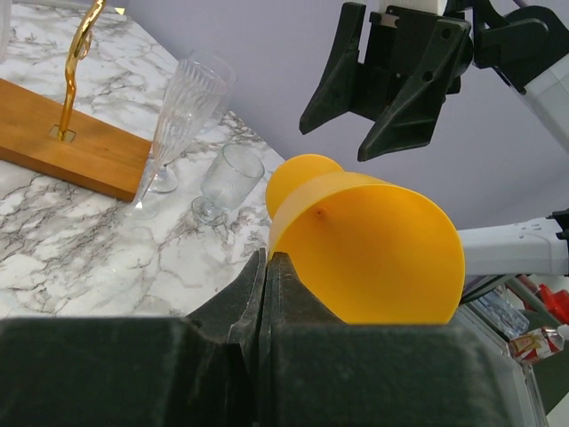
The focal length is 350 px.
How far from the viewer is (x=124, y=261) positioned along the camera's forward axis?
16.00 inches

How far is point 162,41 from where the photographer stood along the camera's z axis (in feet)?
2.722

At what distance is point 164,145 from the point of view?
1.297 ft

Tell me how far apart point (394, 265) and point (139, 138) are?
1.528ft

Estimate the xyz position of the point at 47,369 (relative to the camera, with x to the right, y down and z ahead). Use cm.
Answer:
(-2.1, 1.3, 3.1)

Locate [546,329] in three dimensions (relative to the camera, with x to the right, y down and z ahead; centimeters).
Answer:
(61.3, 26.4, 81.4)

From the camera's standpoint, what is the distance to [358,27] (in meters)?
0.313

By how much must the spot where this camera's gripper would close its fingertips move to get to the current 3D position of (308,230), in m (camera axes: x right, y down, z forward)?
(0.018, -0.011, 0.047)

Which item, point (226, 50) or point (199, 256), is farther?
point (226, 50)

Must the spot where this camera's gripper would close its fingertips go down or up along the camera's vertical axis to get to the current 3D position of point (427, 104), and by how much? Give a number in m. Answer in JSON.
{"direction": "up", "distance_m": 0.116}

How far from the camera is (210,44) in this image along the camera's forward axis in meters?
0.792

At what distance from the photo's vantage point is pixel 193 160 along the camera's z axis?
0.605 metres

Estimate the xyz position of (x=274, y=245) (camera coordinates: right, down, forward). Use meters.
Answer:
(-0.005, 0.011, 0.132)

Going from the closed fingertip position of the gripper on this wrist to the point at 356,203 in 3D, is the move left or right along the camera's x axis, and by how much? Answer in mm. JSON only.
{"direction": "right", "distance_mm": 44}

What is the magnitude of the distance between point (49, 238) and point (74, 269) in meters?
0.045

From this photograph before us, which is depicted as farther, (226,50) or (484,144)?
(226,50)

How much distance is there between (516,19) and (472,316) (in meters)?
0.719

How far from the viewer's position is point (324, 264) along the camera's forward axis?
0.625 ft

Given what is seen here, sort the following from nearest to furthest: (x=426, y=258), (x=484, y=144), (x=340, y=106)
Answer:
(x=426, y=258)
(x=340, y=106)
(x=484, y=144)

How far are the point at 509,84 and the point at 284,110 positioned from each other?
0.508 meters

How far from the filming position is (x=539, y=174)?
2.165ft

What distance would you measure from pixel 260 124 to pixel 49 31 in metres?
0.430

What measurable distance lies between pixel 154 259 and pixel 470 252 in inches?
15.64

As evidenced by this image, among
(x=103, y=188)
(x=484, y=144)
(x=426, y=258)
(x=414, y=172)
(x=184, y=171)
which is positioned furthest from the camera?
(x=414, y=172)

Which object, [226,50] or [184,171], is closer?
[184,171]

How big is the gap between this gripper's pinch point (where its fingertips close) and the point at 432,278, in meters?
0.074

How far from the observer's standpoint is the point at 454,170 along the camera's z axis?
28.05 inches
